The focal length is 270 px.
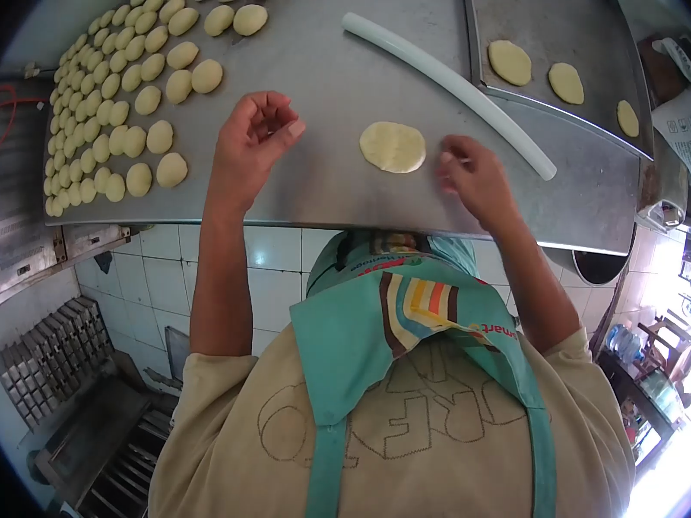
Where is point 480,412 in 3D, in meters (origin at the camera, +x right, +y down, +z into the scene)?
(0.103, 0.121, 0.162)

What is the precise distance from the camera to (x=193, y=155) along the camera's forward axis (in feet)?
1.309

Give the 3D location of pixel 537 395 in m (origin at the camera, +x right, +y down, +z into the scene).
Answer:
(0.166, 0.122, 0.164)

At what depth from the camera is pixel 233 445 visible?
0.154 meters

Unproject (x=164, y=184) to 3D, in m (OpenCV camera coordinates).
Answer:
(-0.330, -0.132, 0.387)

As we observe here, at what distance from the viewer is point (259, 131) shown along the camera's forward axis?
0.902 feet

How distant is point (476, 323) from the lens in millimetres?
241

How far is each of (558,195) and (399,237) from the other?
0.312 meters

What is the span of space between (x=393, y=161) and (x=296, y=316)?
248mm

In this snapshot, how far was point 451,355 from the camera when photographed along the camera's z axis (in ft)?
0.724

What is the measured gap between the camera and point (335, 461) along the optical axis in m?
0.139

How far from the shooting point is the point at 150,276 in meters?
1.587

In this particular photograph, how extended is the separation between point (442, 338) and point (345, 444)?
0.136 meters

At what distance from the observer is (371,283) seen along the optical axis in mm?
259

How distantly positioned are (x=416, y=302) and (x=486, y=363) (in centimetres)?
10.7

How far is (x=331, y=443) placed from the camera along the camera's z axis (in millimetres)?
150
